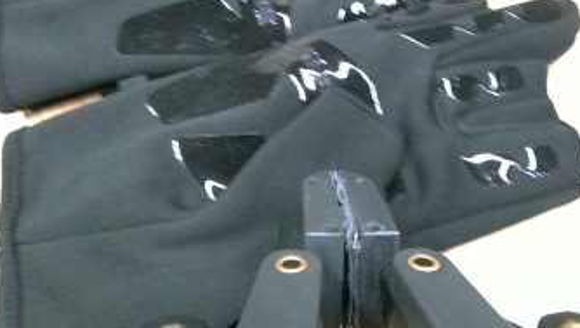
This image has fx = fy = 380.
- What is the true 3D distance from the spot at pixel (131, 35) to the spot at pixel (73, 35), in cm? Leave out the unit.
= 2.7
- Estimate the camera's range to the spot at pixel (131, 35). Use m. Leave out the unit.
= 0.194
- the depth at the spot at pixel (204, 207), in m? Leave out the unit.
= 0.146
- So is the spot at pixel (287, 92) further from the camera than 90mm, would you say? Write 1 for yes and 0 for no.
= 1
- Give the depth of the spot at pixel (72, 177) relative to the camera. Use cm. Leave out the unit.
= 14.8
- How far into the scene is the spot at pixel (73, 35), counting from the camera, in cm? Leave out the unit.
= 19.1
